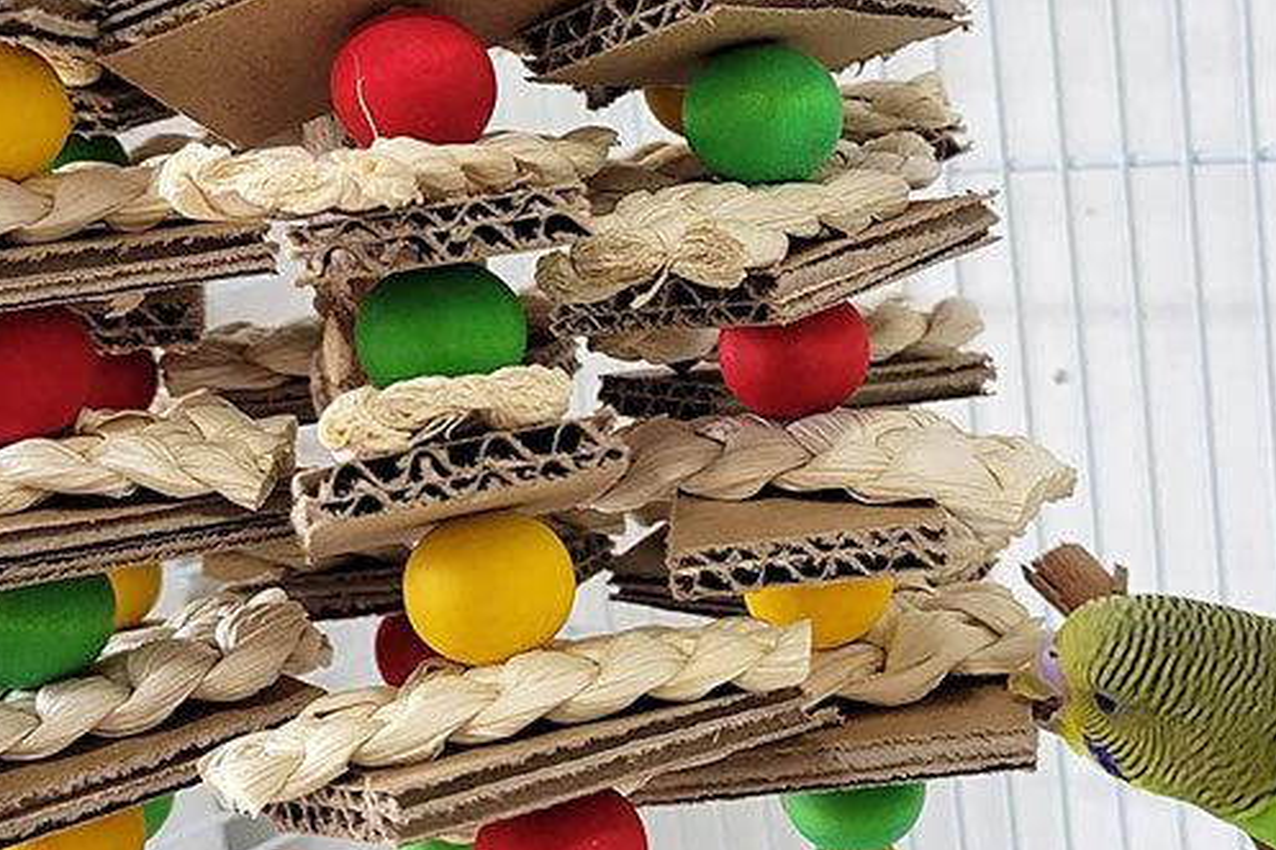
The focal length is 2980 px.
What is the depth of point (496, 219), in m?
0.349
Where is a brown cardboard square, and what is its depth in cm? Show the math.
Position in the image: (540, 766)
Opposite edges: (283, 828), (807, 710)
Span in pixels = √((807 - 283)² + (828 - 710)²) = 537 px
Real span ≈ 6.3 cm
Depth = focal length · real span / span in pixels = 2980 · 6.3 / 537 = 35.0 cm
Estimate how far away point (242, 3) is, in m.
0.350
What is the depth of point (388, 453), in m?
0.345
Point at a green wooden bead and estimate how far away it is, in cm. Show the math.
Position in the image: (437, 324)
Opposite edges: (353, 335), (522, 314)
Span in pixels = √((522 - 353)² + (335 - 314)²) = 170 px
Real span ≈ 2.1 cm
Depth = focal length · real span / span in pixels = 2980 · 2.1 / 170 = 36.8 cm
